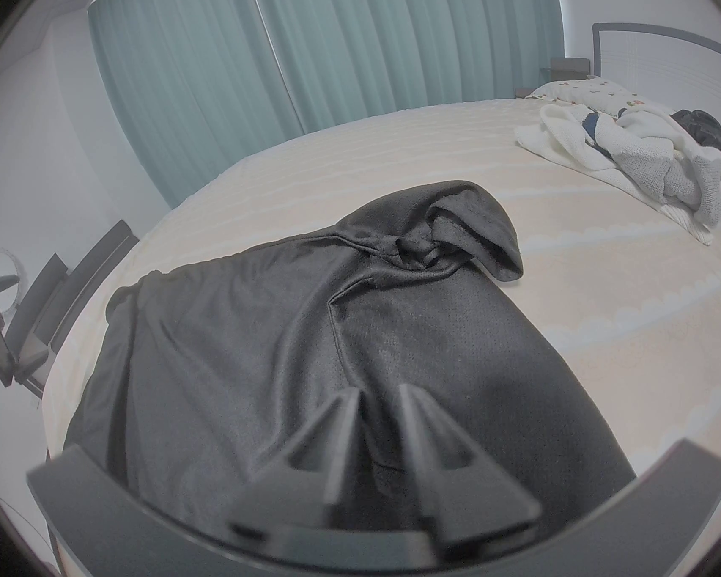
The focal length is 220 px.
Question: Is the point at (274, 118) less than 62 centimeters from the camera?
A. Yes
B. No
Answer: B.

